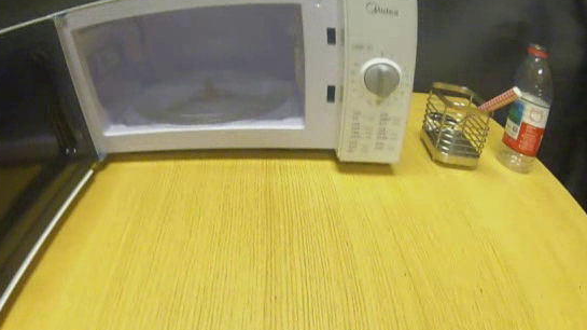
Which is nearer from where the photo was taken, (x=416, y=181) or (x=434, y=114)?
(x=416, y=181)

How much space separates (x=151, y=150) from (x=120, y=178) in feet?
0.205

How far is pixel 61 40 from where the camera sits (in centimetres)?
31.6

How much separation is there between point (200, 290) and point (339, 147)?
255 millimetres

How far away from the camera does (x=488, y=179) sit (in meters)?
0.460

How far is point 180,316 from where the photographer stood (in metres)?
0.252

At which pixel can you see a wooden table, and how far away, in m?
(277, 269), 0.305 m

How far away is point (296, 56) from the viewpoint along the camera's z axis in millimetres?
391

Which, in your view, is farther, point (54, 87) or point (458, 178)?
point (458, 178)

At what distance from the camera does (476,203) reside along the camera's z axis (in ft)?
1.348

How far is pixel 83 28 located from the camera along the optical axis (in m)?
0.318

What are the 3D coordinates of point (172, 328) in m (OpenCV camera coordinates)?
(-0.093, 0.149, 0.241)

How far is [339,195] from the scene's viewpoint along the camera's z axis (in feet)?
1.328

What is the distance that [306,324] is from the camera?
255mm

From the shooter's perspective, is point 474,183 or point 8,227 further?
point 474,183

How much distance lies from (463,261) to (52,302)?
1.358 feet

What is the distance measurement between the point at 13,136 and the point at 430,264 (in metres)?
0.440

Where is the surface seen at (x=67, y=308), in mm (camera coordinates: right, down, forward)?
(-201, 144, 244)
